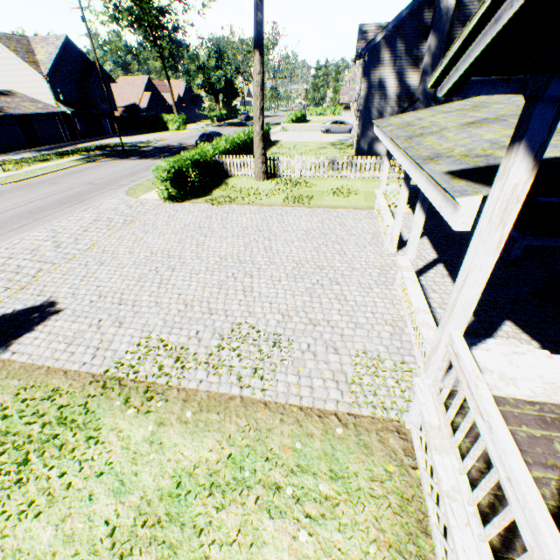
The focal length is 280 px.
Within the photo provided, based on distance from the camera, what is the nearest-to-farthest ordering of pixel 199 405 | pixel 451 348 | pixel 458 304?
pixel 458 304 → pixel 451 348 → pixel 199 405

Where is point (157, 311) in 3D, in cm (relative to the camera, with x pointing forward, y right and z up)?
(696, -304, -79)

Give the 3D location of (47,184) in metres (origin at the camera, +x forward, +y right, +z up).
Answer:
(18.12, -15.04, 6.20)

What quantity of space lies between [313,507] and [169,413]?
2.64 m

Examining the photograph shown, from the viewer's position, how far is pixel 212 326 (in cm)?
646

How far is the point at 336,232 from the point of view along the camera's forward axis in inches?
422

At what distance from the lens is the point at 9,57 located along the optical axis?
106 feet

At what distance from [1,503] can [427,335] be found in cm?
654

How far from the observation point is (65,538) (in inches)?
133

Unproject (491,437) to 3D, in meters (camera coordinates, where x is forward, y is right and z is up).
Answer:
(2.45, 1.85, -1.37)

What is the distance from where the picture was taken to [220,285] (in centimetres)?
787

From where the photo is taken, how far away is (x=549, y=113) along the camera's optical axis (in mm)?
2064

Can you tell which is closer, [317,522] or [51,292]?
[317,522]

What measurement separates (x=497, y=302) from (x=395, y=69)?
19226mm

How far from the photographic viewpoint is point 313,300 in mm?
7195

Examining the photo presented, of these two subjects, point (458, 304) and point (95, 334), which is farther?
point (95, 334)

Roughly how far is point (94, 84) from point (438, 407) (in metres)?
52.3

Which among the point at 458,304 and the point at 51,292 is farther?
the point at 51,292

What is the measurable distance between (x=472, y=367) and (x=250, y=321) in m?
4.60

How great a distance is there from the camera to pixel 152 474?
155 inches

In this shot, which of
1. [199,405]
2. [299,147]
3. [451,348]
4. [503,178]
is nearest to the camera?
[503,178]

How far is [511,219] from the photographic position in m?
2.50

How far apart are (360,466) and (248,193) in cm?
1358
